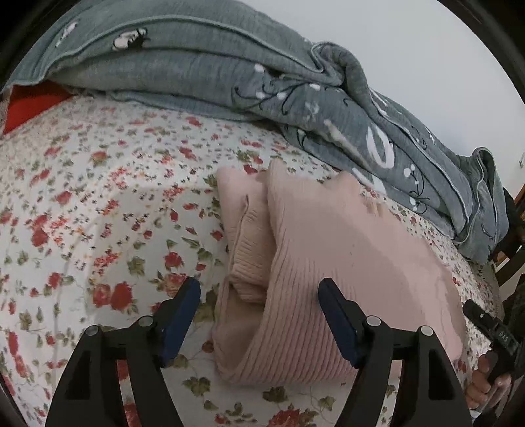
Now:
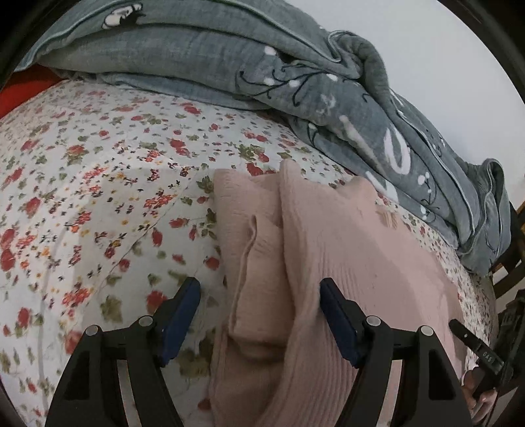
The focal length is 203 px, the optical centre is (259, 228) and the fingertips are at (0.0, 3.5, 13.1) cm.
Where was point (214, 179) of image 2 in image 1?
[217, 176]
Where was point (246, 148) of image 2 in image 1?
[243, 153]
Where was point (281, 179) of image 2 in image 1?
[269, 173]
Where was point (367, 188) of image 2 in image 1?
[352, 182]
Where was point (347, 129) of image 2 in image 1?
[331, 132]
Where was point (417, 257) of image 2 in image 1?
[409, 245]
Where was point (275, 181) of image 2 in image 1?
[265, 176]
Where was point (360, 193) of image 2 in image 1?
[346, 187]
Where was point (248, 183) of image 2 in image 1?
[244, 177]
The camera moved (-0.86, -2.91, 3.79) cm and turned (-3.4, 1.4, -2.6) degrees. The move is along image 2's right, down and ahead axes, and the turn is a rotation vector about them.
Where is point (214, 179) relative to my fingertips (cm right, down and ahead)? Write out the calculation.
Match in image 1: (217, 176)
Lens distortion: too large to triangulate
Estimated depth ≈ 15.5 cm
Right of the camera ≈ -3.6 cm
Down from the camera ≈ -3.9 cm
From the fingertips = (right, down, depth) − fingertips = (-3.6, -3.9, 15.5) − (0.0, 3.5, 13.1) = (-3.6, -7.4, 2.4) cm
If I closed now, would that point be between the fingertips? no
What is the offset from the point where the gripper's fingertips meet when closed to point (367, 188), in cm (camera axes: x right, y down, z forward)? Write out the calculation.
Match in image 1: (352, 182)
Lens distortion: too large to triangulate
Estimated depth ≈ 24.1 cm
Right of the camera ≈ 14.5 cm
Down from the camera ≈ -5.4 cm
From the fingertips = (right, down, depth) − fingertips = (14.5, -5.4, 24.1) − (0.0, 3.5, 13.1) = (14.5, -8.9, 11.0) cm
If I closed now, would that point be between the fingertips? no
